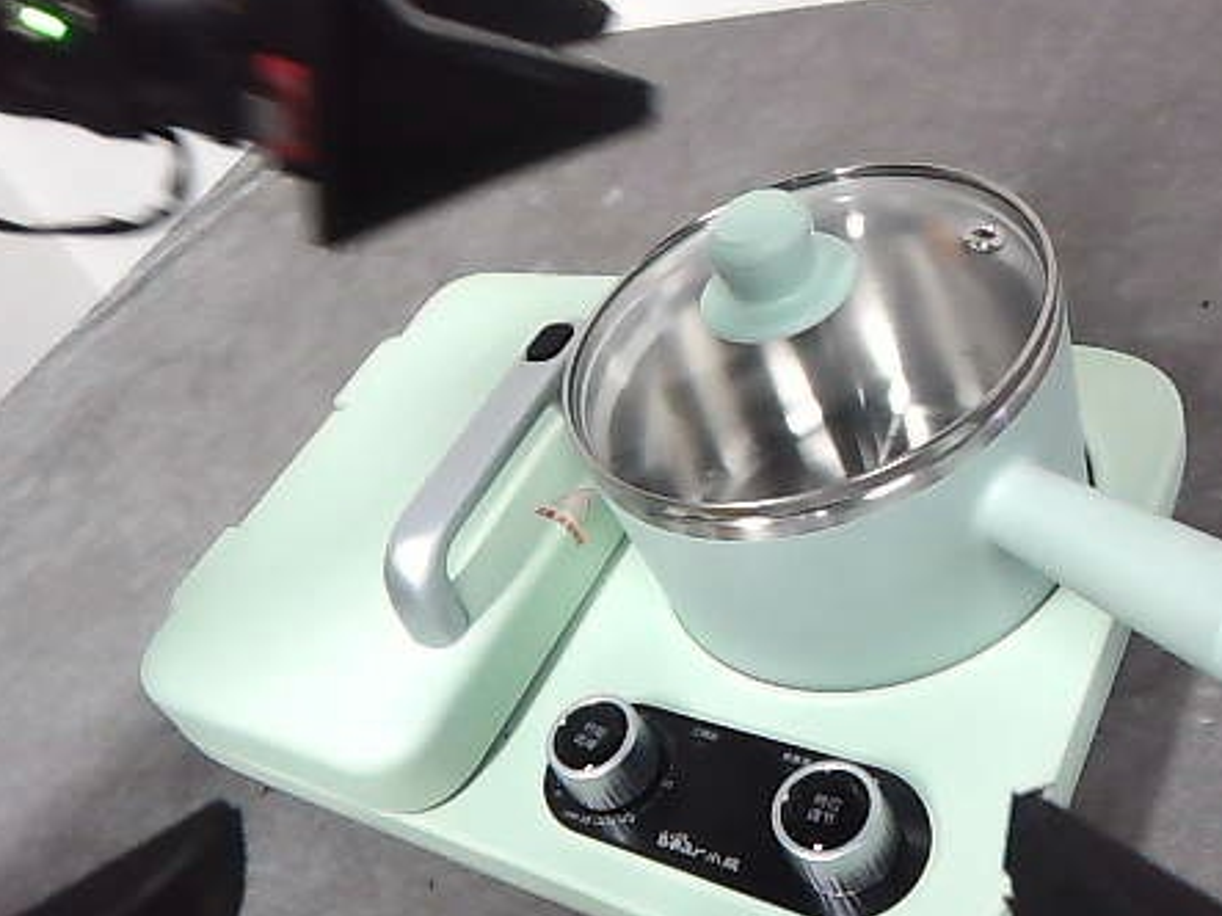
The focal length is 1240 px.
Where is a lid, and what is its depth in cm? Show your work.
Pixel: (850, 324)
Edge pixels: (583, 448), (1049, 248)
Size in pixels = √((1049 - 583)² + (448 - 248)²) = 507 px
True size ≈ 15.4 cm
Depth = focal length · true size / size in pixels = 1240 · 15.4 / 507 = 37.7 cm
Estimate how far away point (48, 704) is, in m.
0.656
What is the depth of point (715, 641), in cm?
41.8
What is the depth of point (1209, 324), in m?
0.518
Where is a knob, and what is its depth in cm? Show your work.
Pixel: (837, 831)
Edge pixels: (806, 768), (865, 887)
Size in pixels = √((865 - 806)² + (887 - 768)²) = 133 px
True size ≈ 3.6 cm
Depth = focal length · true size / size in pixels = 1240 · 3.6 / 133 = 33.6 cm
